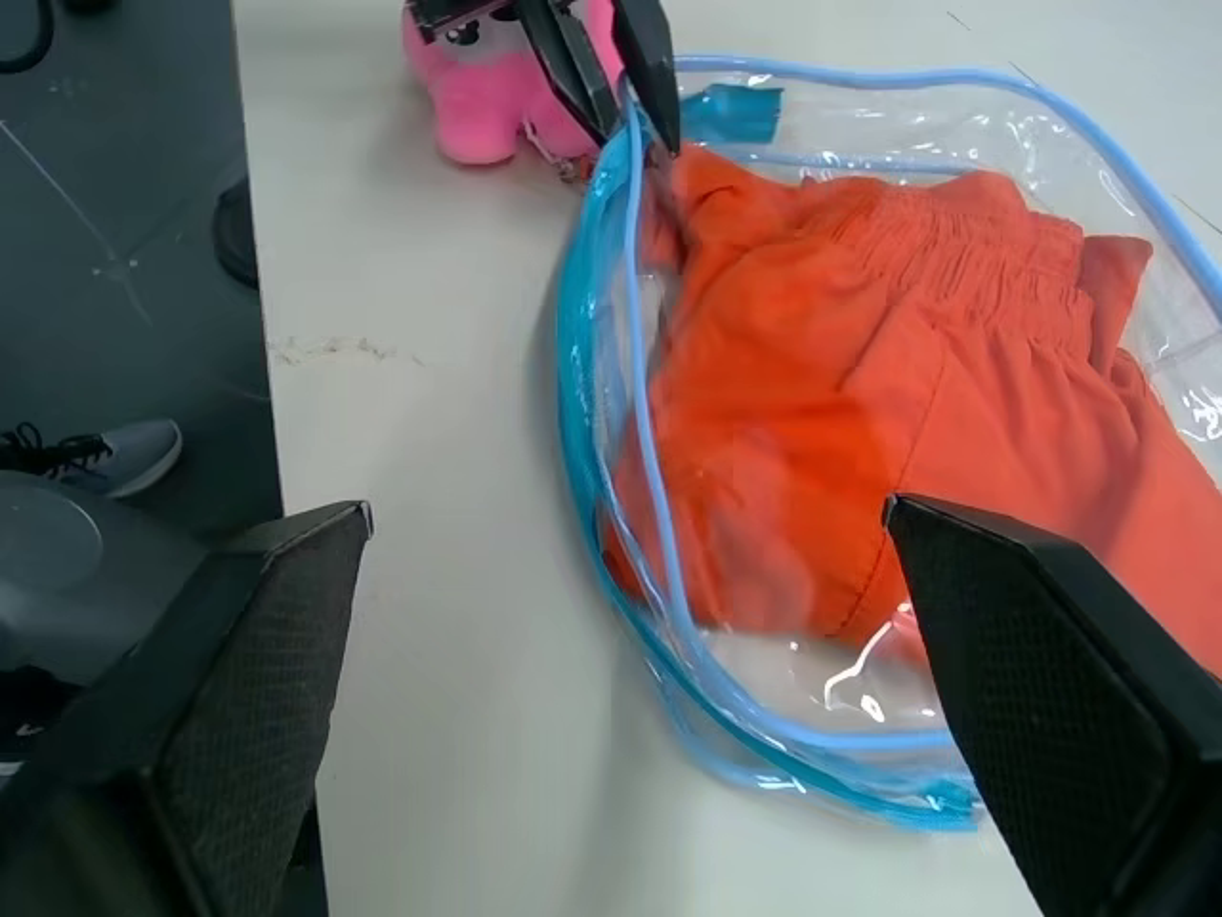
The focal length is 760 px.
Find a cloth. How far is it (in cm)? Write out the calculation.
Location: (860, 400)
Edge pixels: (651, 386), (1174, 429)
Size in pixels = sqrt((1174 - 651)^2 + (429 - 386)^2) = 525 px
Real size ≈ 15.9 cm
Depth = focal length * real size / size in pixels = 760 * 15.9 / 525 = 23.0 cm
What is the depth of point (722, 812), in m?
0.18
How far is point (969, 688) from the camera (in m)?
0.08
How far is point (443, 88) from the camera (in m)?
0.28
